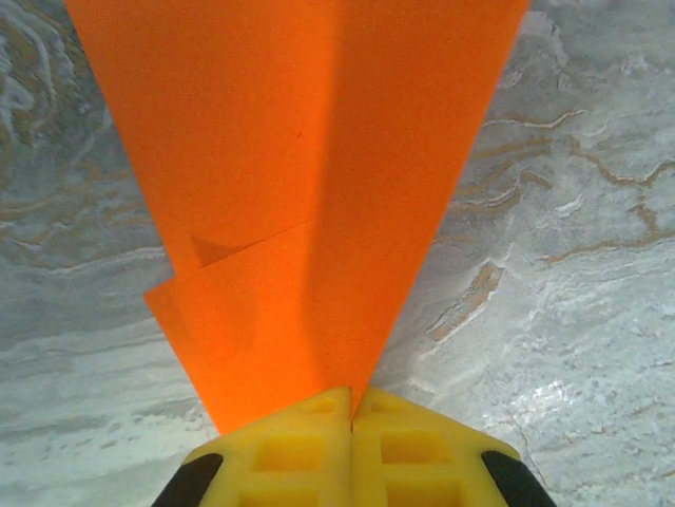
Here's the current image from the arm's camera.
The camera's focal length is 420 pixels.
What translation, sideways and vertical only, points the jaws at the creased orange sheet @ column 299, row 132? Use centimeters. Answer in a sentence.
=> 1.2 cm left and 5.5 cm up should do it.
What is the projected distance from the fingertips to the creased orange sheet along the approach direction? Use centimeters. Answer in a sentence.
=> It's 3.1 cm.
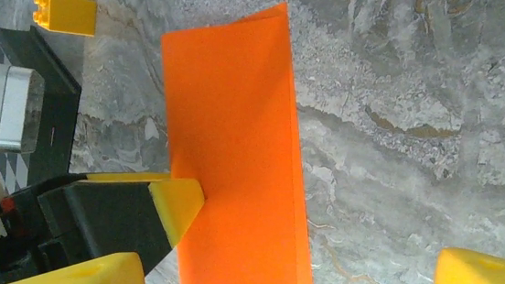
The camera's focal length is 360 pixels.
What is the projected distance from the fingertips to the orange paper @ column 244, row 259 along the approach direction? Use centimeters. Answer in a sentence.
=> It's 8.9 cm.
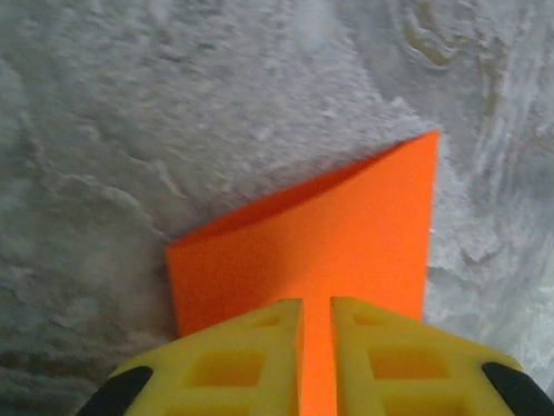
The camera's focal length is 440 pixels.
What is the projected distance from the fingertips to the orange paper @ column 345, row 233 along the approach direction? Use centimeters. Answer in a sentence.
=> It's 3.2 cm.
